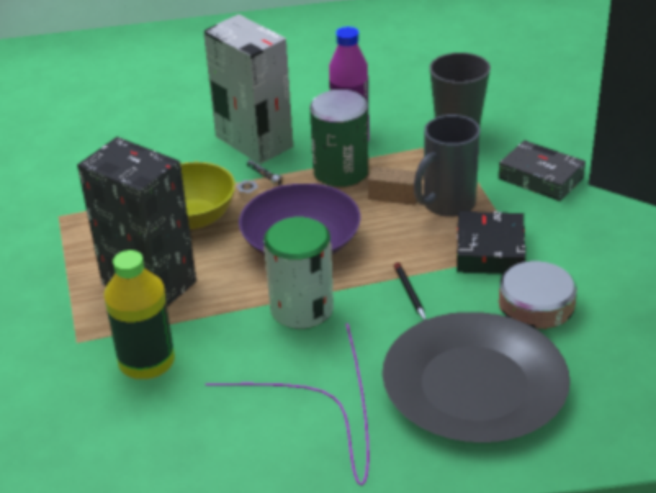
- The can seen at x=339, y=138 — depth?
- Close to 1.51 meters.
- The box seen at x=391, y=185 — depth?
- Close to 1.51 meters.
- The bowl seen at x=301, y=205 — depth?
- Close to 1.51 meters.
